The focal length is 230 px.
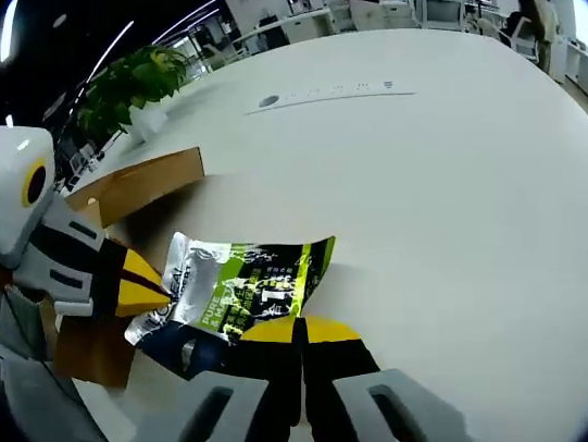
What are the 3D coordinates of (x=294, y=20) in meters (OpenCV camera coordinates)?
(-0.021, -2.462, 2.017)

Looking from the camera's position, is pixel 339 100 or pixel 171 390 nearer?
pixel 171 390

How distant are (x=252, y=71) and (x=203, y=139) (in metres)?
0.375

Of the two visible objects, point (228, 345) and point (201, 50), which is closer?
point (228, 345)

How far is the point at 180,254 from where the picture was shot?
186 mm

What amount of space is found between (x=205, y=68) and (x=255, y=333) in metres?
5.660

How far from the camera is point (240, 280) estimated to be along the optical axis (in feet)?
0.539

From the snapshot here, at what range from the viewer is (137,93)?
1.434ft

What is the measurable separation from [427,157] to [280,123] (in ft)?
0.684

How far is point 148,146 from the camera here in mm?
534

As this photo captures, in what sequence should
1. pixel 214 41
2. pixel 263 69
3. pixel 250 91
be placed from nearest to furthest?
pixel 250 91, pixel 263 69, pixel 214 41

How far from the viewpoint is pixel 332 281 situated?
6.23 inches

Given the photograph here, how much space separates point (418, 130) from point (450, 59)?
1.041 feet

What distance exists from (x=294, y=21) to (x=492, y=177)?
10.068 ft

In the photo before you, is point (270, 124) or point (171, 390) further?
point (270, 124)

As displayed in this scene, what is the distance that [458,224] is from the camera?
0.144 metres

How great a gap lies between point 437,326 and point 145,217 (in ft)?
1.254

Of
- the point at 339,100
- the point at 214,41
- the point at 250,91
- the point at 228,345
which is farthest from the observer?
the point at 214,41

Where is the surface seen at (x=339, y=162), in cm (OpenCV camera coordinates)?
(4.6, -5.9, 22.4)

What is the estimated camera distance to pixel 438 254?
139 mm

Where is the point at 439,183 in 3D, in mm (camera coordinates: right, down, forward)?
(127, -32, 170)

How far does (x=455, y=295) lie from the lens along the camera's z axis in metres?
0.119

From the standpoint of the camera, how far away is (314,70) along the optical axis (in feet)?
1.375
